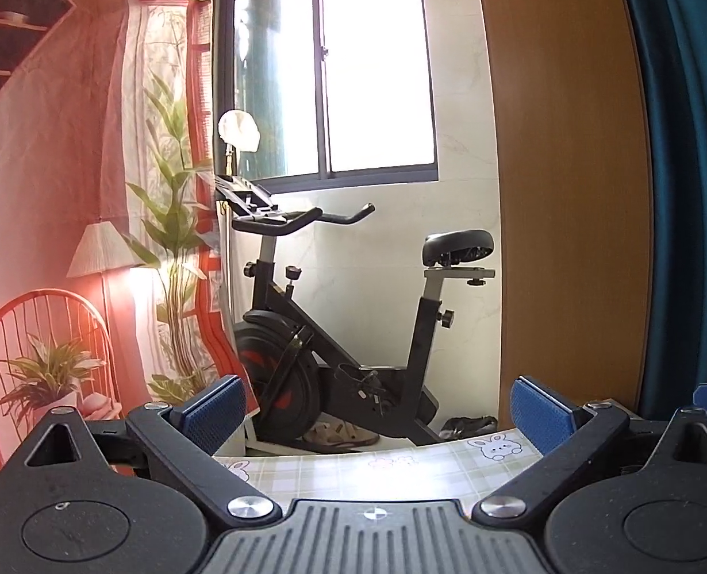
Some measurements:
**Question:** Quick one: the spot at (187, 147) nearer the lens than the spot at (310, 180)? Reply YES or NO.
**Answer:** YES.

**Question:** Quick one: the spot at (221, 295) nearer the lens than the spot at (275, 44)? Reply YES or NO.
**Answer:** YES.

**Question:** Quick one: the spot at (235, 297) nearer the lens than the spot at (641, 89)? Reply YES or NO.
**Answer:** NO.

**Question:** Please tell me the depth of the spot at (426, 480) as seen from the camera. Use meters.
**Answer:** 0.61

